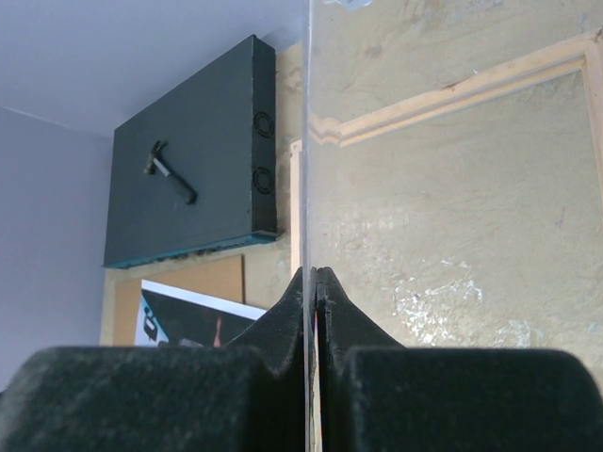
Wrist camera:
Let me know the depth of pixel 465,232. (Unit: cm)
37.3 centimetres

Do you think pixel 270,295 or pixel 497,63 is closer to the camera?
Pixel 497,63

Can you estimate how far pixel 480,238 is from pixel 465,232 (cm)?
1.5 centimetres

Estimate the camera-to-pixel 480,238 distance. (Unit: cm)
36.3 centimetres

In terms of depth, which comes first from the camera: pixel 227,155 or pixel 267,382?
Pixel 267,382

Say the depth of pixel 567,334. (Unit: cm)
30.5 centimetres

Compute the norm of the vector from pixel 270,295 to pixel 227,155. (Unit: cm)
20.1 centimetres

